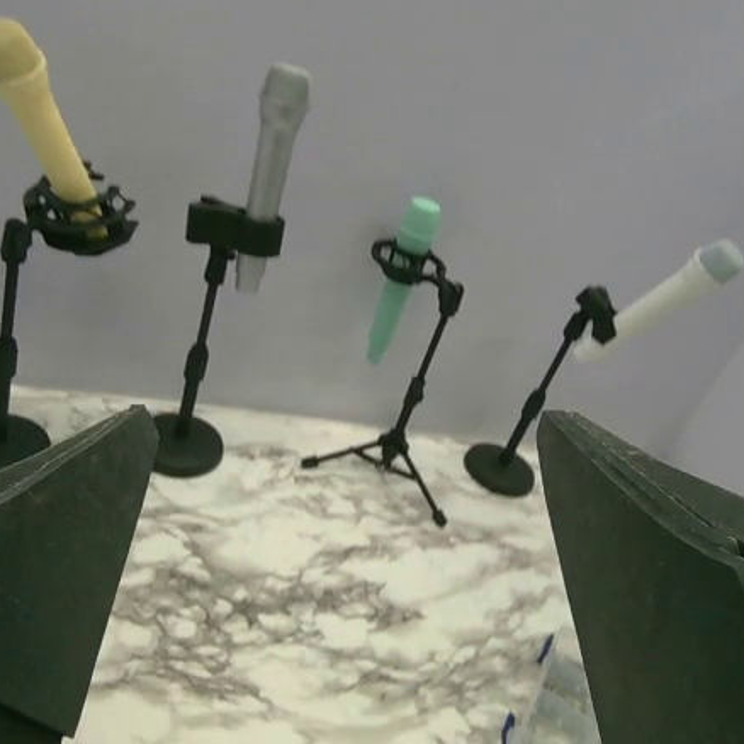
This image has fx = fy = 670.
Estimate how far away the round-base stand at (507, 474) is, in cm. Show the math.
Actual size: about 10.8 cm
Edges: (465, 454), (532, 487)
Size in the image = sqrt((532 - 465)^2 + (487 - 454)^2) = 75 px
Depth = focal length * actual size / size in the image = 670 * 10.8 / 75 = 96.5 cm
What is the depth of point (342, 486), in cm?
86.7
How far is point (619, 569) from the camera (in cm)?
10.2
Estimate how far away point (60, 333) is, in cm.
82.4
